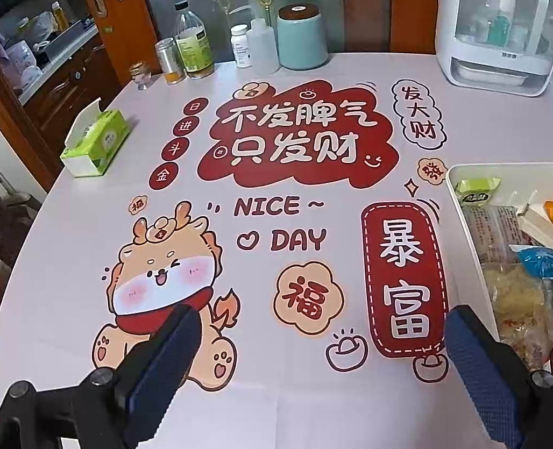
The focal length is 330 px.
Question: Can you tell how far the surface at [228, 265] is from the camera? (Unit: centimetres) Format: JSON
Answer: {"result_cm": 41.8}

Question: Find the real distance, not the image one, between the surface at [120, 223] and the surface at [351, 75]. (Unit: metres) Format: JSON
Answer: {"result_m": 0.537}

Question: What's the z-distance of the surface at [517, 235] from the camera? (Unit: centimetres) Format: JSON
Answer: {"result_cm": 31.5}

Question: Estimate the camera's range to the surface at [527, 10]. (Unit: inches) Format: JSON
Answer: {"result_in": 15.4}

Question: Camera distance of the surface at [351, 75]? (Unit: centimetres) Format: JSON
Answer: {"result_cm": 64.1}

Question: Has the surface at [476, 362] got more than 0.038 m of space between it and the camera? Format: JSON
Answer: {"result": true}

